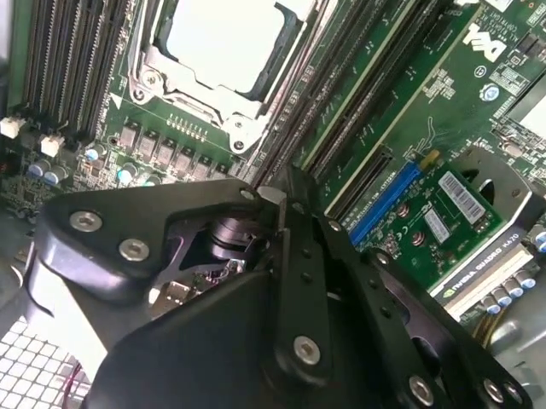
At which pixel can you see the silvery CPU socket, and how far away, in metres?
(223, 43), 0.148 metres

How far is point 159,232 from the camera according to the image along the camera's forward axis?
8.2cm

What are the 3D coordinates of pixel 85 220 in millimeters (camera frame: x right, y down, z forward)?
(-41, 4, 75)

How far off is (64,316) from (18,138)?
16.3 cm

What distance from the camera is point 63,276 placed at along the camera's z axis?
0.07 m

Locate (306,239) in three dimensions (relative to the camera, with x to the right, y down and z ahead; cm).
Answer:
(1.1, 1.1, 10.5)

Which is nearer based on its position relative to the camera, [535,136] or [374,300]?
[374,300]

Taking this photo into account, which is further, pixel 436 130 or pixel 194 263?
pixel 436 130

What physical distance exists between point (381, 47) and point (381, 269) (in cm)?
9.8

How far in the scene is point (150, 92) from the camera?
166mm

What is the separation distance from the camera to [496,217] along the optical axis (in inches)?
4.64

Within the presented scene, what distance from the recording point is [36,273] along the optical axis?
0.242 ft

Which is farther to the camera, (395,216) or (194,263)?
(395,216)

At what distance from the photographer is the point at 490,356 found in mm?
93

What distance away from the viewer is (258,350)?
0.07 m

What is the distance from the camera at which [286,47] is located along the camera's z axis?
15.0 centimetres

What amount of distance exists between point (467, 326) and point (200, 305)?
0.769 feet

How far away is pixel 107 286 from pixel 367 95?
0.458 ft
